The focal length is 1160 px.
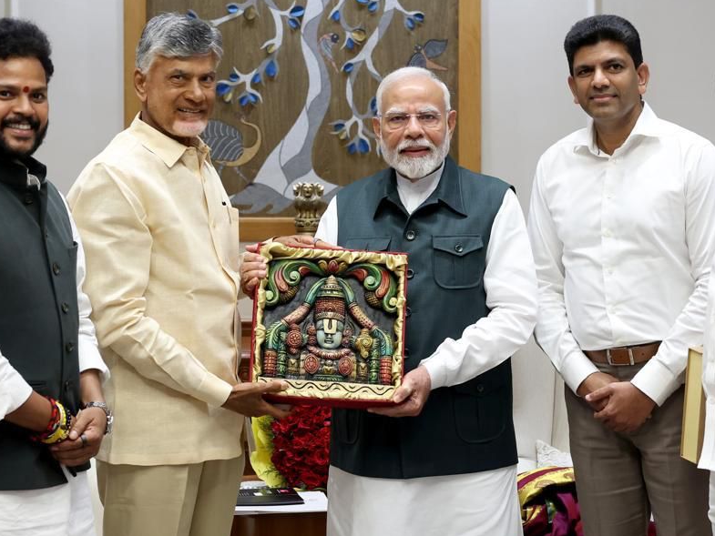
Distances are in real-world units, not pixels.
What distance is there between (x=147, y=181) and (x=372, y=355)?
2.16 feet

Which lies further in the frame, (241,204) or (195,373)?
(241,204)

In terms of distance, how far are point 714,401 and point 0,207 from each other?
5.31ft

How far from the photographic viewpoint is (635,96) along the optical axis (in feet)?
10.2

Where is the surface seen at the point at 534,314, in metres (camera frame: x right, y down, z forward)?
(0.44, 0.12, 2.91)

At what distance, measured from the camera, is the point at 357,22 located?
5043 mm

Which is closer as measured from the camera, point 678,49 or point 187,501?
point 187,501

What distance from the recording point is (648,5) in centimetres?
484

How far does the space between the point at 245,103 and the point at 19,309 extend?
288 centimetres

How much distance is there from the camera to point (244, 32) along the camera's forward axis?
5.07m

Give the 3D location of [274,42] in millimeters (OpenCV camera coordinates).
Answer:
(-354, -971, 5063)

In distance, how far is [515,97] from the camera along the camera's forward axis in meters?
5.04

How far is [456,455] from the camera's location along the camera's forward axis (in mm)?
2826

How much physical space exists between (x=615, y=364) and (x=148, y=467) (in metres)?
1.22

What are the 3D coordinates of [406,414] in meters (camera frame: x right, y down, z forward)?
(0.12, 0.34, 2.72)

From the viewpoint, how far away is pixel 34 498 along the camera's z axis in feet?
7.45

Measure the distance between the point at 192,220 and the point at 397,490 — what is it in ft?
2.67

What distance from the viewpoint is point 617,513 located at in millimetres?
3028

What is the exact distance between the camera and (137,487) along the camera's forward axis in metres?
2.69

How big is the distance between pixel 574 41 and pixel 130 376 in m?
1.46
